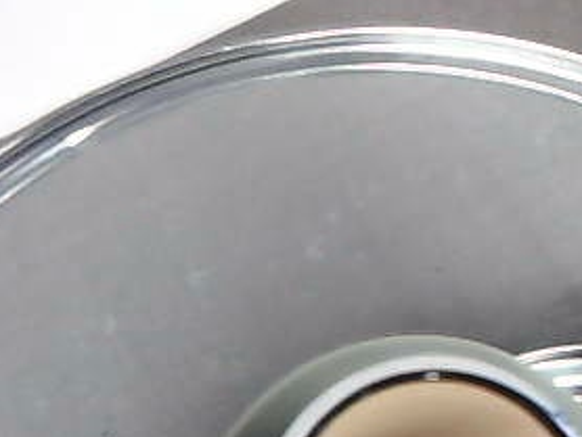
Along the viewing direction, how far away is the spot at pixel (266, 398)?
5.2in
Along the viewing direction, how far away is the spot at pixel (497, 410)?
4.3in
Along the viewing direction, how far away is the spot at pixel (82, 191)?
28.7in
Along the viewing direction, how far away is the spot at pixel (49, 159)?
7.3in
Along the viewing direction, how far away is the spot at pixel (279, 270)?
25.3in
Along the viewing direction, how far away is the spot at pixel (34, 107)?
30.9in
